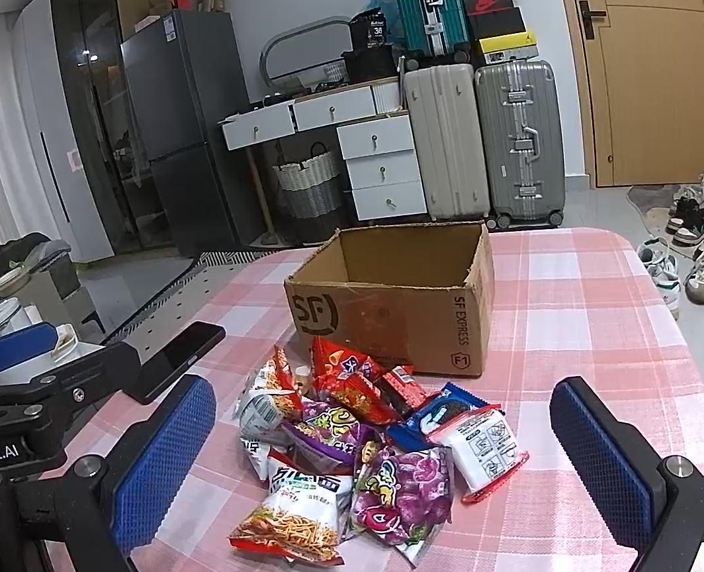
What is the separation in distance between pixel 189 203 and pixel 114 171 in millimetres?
786

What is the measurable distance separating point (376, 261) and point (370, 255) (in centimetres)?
1.1

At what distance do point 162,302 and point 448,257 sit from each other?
1.815 m

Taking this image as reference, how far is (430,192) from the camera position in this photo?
1820mm

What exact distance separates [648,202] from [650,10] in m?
1.097

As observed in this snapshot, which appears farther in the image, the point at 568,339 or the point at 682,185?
the point at 682,185

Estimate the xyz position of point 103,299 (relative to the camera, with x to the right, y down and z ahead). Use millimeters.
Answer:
(-1563, 100, 2209)

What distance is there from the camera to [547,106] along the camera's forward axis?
142.9 centimetres

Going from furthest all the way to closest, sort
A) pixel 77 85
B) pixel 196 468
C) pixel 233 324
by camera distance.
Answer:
pixel 77 85, pixel 233 324, pixel 196 468

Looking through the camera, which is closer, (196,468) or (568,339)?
(196,468)

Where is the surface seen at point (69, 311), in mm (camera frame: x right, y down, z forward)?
(-1332, 134, 1575)

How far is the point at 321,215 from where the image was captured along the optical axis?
2061 millimetres

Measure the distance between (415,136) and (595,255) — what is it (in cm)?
133.8

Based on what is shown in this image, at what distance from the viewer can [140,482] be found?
0.234 feet

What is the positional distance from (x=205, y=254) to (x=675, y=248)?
95.11 inches

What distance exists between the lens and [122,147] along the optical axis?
91.08 inches

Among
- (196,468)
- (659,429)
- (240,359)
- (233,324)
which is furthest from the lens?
(233,324)

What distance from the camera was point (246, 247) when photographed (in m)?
2.234

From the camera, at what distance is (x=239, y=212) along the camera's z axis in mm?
2252

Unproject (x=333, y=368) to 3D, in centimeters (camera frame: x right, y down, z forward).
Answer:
(-1.7, 7.6, 37.1)

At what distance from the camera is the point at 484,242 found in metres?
0.425

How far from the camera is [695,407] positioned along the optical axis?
25.2 centimetres

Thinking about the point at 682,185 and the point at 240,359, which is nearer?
the point at 240,359
